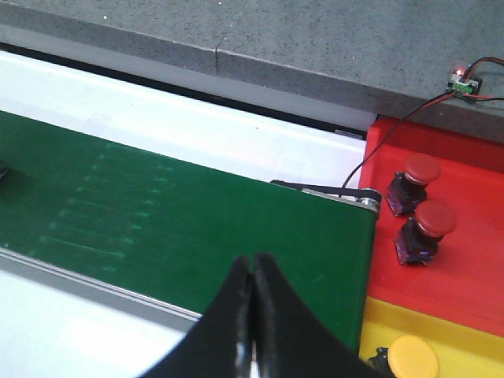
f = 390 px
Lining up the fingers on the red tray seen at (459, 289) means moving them 8.4 inches right and 7.0 inches down.
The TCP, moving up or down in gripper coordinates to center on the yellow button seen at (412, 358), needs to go 6.2 inches down.
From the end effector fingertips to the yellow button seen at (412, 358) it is 9.3 inches.
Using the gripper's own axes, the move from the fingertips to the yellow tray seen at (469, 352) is 7.9 inches right, 8.2 inches down and 7.4 inches forward.
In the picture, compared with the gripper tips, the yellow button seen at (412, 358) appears lower.
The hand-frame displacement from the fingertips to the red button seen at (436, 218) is 6.8 inches right, 3.7 inches down and 9.3 inches forward.
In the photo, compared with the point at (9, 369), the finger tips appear higher.
